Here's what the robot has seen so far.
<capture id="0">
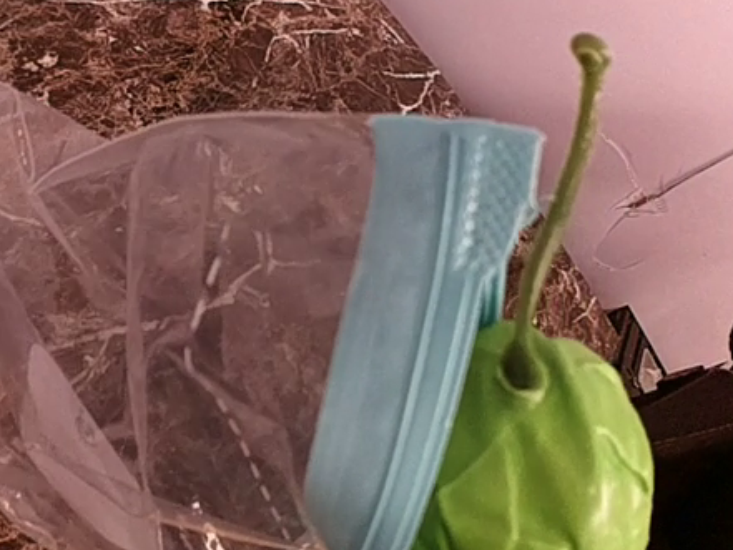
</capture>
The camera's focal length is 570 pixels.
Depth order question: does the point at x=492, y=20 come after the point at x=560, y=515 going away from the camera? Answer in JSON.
{"value": true}
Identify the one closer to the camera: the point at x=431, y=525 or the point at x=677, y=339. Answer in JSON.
{"value": "point at x=431, y=525"}
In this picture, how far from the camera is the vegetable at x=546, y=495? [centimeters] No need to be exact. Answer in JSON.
{"value_cm": 6}
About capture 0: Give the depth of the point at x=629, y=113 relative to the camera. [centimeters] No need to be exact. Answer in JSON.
{"value_cm": 63}
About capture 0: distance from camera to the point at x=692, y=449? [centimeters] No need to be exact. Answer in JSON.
{"value_cm": 12}
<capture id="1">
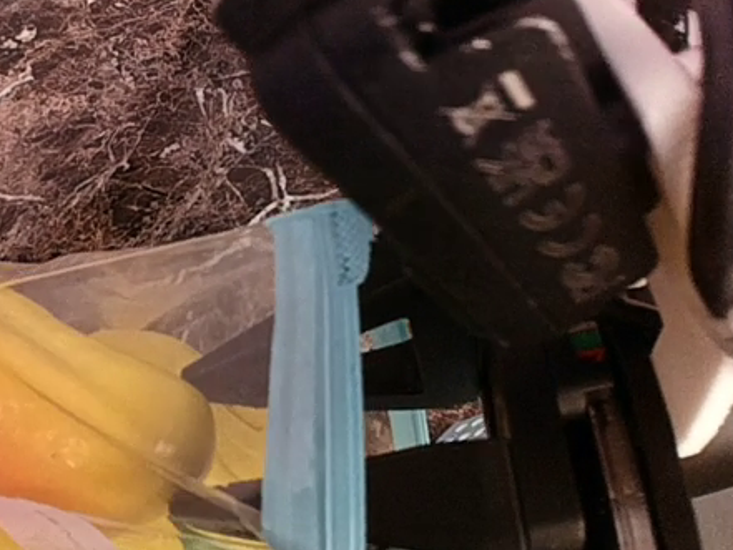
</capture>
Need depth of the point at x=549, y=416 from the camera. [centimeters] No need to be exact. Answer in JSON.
{"value_cm": 9}
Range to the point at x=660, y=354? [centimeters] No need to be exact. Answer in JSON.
{"value_cm": 9}
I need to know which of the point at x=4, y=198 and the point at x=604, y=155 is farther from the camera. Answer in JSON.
{"value": "point at x=4, y=198"}
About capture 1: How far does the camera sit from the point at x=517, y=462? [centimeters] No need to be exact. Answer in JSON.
{"value_cm": 8}
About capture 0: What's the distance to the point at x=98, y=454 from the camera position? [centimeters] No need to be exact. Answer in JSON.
{"value_cm": 25}
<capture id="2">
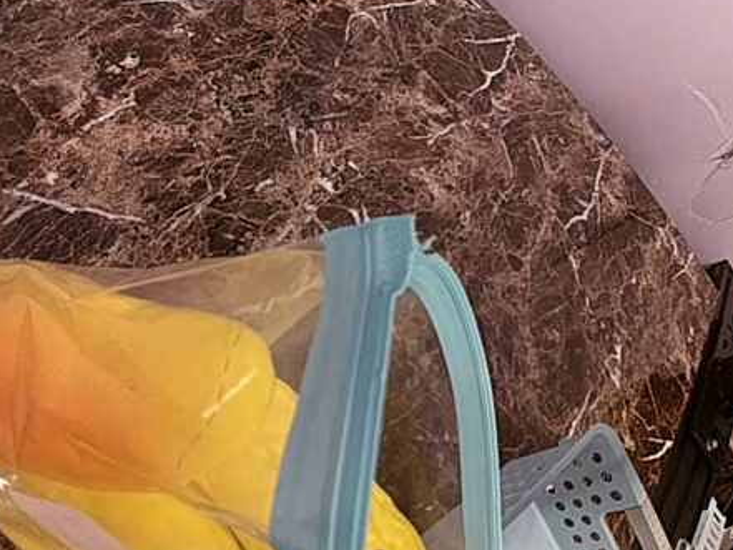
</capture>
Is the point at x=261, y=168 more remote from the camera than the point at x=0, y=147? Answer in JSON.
{"value": true}
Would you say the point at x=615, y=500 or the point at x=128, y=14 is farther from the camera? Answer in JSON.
{"value": "point at x=128, y=14"}
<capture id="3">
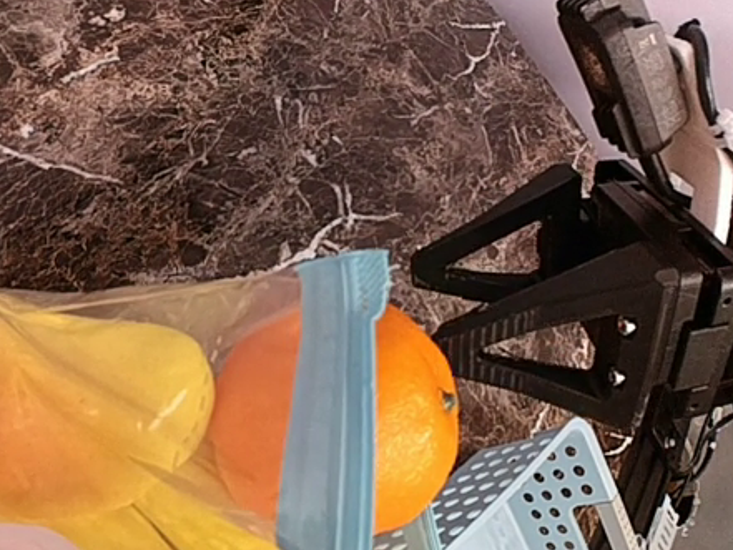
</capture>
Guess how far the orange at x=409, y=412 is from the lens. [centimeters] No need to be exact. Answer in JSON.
{"value_cm": 14}
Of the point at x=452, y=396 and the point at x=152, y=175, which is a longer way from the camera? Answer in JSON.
{"value": "point at x=152, y=175"}
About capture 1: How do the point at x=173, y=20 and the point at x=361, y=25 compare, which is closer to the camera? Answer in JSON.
{"value": "point at x=361, y=25"}
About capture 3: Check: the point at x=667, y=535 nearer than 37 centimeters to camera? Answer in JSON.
{"value": false}
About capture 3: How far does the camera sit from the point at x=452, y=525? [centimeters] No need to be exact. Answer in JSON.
{"value_cm": 27}
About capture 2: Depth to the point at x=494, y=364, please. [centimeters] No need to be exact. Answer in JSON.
{"value_cm": 40}
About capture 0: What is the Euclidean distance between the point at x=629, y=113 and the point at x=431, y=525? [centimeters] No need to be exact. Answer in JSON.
{"value_cm": 68}
